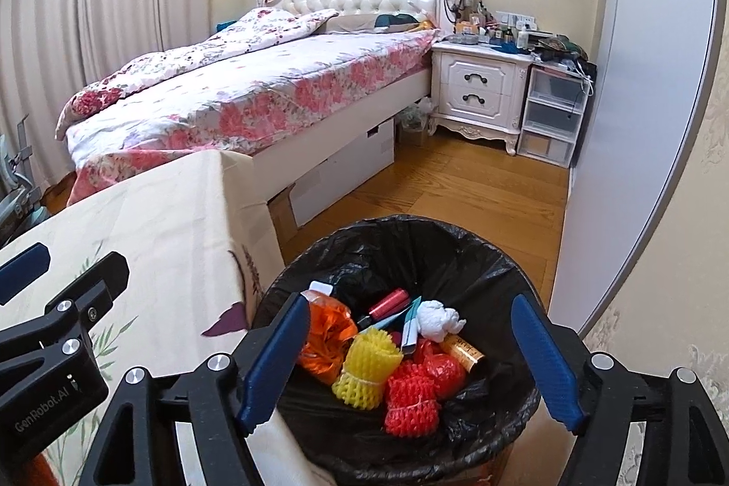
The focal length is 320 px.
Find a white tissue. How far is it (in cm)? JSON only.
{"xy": [438, 321], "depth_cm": 29.7}
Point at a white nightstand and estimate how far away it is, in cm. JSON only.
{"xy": [478, 84], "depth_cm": 158.0}
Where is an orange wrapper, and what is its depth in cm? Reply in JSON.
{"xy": [334, 328], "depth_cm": 27.5}
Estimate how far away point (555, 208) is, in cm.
135.5
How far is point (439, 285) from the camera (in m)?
0.365
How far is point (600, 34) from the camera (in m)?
1.392
